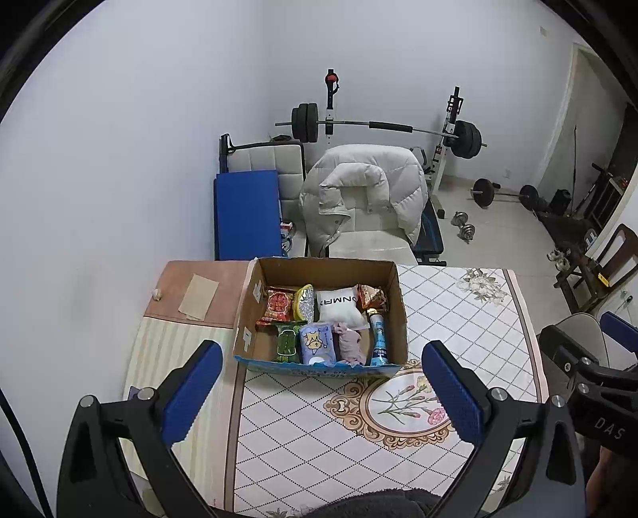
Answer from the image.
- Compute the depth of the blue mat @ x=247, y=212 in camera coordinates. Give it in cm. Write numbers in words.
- One hundred nine centimetres.
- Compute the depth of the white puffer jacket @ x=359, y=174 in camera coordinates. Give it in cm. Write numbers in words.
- One hundred centimetres.
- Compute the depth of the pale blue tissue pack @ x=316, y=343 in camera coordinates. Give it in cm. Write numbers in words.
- Fifty-three centimetres.
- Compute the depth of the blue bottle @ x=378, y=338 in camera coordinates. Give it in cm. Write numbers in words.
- Fifty-four centimetres.
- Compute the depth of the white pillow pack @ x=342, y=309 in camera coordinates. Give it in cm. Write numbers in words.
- Fifty-seven centimetres.
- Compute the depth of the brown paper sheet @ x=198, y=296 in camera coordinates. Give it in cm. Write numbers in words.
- Sixty-seven centimetres.
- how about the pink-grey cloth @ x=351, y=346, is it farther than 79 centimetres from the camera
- No.
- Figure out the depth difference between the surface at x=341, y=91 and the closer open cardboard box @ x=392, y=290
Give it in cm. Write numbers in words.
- One hundred nine centimetres.
